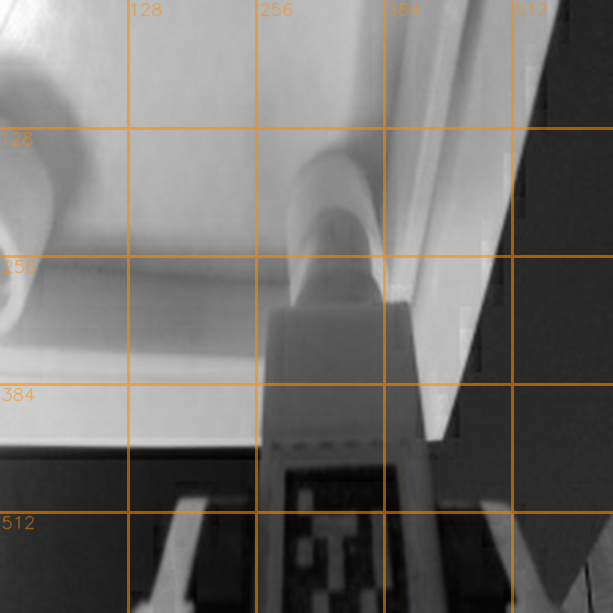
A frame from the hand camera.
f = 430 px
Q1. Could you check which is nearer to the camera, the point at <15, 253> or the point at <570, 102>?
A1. The point at <15, 253>.

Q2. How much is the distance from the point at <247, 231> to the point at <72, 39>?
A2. Roughly 2.6 in.

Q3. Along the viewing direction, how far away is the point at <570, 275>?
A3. Roughly 7.5 in.

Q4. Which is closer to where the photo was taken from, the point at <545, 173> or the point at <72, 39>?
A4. The point at <72, 39>.

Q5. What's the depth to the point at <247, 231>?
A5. Roughly 6.4 in.

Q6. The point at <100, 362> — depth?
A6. Roughly 6.1 in.

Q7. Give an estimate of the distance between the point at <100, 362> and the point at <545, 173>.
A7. Roughly 6.8 in.

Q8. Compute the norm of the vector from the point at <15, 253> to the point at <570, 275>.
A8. Roughly 8.3 in.

